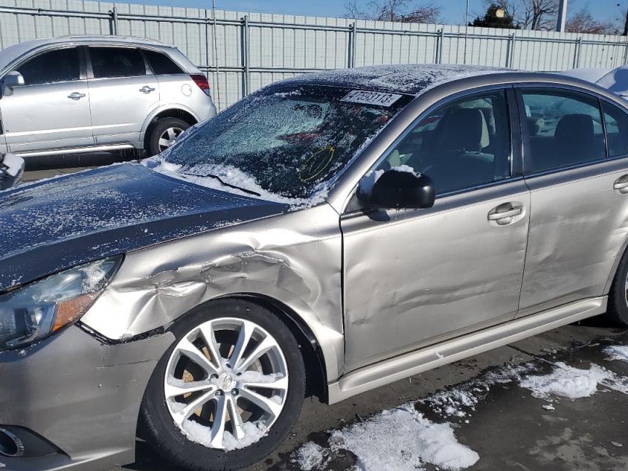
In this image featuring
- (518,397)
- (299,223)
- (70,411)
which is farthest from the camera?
(518,397)

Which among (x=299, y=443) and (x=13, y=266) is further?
(x=299, y=443)

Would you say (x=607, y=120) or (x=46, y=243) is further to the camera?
(x=607, y=120)

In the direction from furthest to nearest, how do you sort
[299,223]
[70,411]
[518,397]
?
[518,397] > [299,223] > [70,411]

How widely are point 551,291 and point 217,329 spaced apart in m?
2.00

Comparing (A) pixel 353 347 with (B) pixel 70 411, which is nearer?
(B) pixel 70 411

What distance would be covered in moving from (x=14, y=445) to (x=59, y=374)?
34 centimetres

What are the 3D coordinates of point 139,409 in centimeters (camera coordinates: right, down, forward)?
(-66, 65, 267)

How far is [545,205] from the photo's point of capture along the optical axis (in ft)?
12.2

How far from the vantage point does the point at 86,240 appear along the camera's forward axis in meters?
2.75

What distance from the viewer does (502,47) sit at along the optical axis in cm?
1965

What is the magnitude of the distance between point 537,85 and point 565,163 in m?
0.46

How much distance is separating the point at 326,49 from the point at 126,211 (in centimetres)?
1447

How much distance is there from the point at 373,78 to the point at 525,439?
6.61 feet

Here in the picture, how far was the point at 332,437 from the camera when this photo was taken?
3280mm

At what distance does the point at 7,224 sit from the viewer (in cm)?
310

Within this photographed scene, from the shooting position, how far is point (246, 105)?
4.29 m

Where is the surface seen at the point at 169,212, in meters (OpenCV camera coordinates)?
(-0.60, -0.09, 3.01)

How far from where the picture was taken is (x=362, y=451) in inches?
124

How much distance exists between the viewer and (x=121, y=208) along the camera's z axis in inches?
122

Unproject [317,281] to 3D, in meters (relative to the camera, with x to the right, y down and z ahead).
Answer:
(0.01, 0.20, 3.00)

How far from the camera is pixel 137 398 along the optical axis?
8.67 feet

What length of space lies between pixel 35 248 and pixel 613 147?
327cm
